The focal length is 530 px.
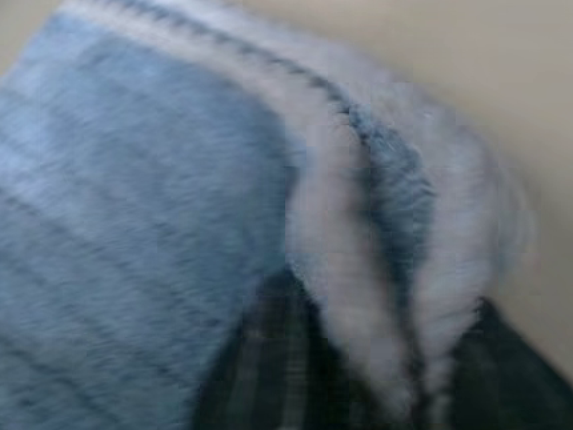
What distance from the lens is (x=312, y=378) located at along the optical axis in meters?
0.065

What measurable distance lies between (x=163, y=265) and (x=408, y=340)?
0.045 metres

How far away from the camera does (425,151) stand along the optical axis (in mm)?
86

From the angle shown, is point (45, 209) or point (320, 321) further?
point (45, 209)

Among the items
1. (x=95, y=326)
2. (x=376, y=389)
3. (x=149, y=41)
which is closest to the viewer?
(x=376, y=389)

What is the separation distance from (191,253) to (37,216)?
35 millimetres

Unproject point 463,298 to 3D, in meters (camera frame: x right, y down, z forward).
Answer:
(0.024, 0.011, 0.070)

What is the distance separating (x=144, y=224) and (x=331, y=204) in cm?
3.6

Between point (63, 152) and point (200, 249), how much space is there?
4.2 cm

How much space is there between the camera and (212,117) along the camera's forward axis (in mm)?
108

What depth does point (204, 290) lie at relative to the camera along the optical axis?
0.090m

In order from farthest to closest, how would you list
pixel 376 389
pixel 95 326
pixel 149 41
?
pixel 149 41 > pixel 95 326 > pixel 376 389

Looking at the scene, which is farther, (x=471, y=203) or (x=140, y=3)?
(x=140, y=3)

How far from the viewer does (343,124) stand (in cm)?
9.4

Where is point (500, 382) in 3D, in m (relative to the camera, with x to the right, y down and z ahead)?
(0.026, 0.020, 0.062)

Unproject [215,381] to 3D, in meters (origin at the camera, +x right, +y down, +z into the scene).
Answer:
(-0.009, 0.021, 0.066)

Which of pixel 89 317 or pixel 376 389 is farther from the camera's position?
pixel 89 317

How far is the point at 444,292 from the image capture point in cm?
7.1

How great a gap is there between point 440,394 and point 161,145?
0.071m

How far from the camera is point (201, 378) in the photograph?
0.248 ft

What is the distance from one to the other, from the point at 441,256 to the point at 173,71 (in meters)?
0.074

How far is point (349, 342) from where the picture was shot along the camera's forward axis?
71 millimetres

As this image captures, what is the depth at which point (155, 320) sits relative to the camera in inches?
3.51
